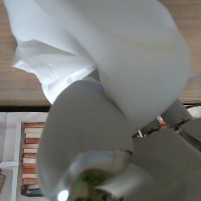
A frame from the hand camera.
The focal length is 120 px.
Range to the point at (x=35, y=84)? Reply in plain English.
Roughly 26.4cm.
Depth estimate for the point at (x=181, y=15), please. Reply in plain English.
Somewhere near 10.6cm.
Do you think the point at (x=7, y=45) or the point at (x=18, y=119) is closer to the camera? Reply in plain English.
Should be the point at (x=7, y=45).
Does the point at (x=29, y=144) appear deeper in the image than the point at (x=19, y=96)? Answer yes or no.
Yes.
